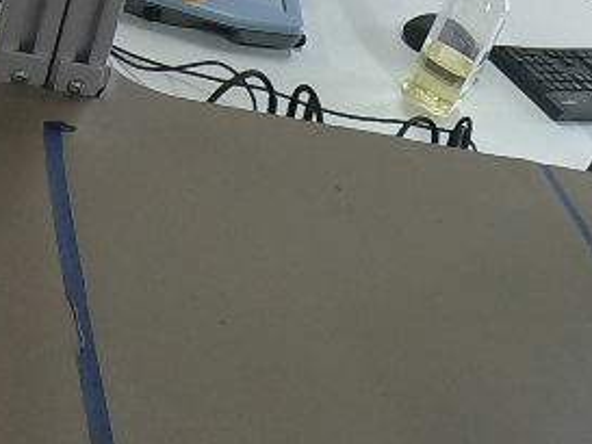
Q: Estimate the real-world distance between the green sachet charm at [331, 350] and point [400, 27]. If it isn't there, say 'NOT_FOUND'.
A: NOT_FOUND
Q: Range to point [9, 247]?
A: 53.1 cm.
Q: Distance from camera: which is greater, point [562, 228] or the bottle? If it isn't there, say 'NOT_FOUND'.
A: Probably the bottle.
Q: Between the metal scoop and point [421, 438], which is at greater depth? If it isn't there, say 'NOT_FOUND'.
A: NOT_FOUND
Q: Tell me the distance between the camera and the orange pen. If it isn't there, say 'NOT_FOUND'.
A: NOT_FOUND
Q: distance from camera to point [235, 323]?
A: Its depth is about 54.4 cm.
